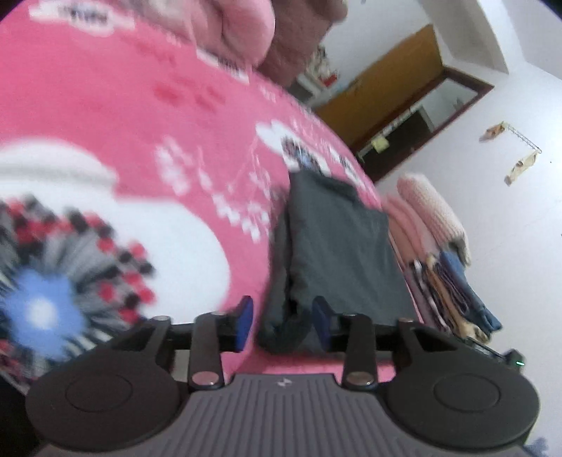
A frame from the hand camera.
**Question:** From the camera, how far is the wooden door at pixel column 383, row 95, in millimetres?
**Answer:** Close to 2401 millimetres.

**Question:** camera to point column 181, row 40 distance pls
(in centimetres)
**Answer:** Point column 181, row 40 sits about 50 centimetres away.

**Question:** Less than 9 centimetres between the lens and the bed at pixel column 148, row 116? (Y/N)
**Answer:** N.

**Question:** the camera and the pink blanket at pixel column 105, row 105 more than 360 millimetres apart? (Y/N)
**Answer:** N.

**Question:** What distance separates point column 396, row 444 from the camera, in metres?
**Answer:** About 0.04 metres.

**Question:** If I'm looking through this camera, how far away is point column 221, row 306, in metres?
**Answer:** About 0.16 metres from the camera.

